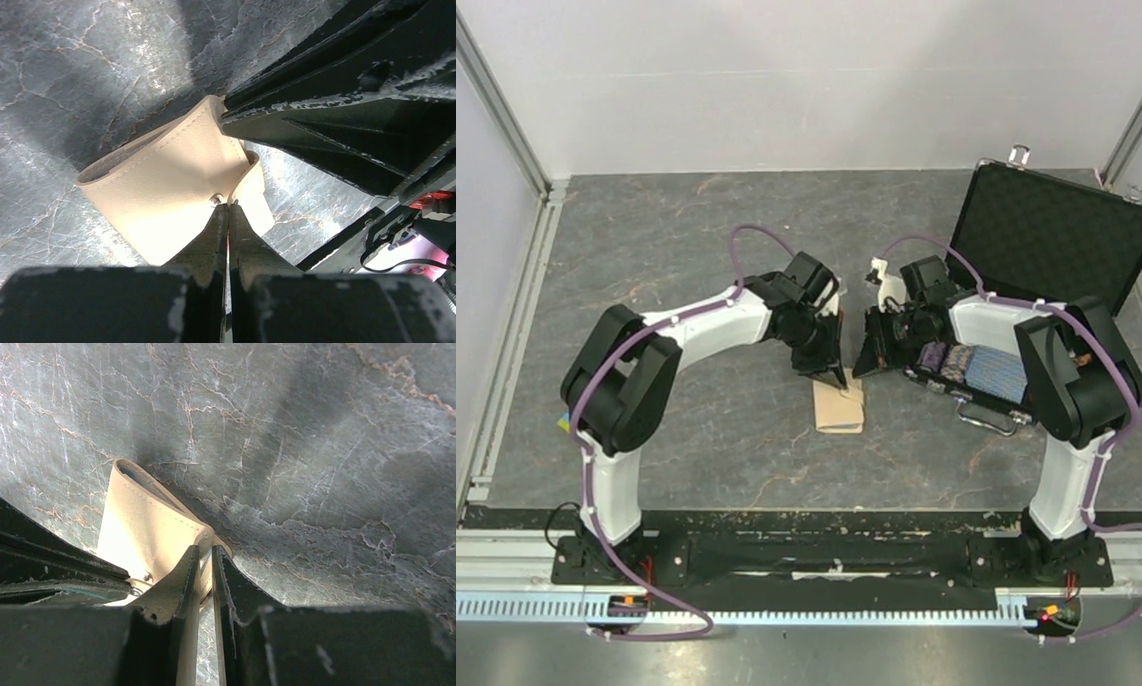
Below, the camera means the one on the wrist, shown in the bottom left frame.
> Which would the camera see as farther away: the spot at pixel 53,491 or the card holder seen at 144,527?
The spot at pixel 53,491
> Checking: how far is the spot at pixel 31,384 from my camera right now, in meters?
0.212 meters
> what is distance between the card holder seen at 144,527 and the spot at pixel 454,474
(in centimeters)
13.0 centimeters
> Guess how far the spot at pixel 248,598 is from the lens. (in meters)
0.083 meters
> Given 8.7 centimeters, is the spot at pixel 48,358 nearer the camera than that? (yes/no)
No
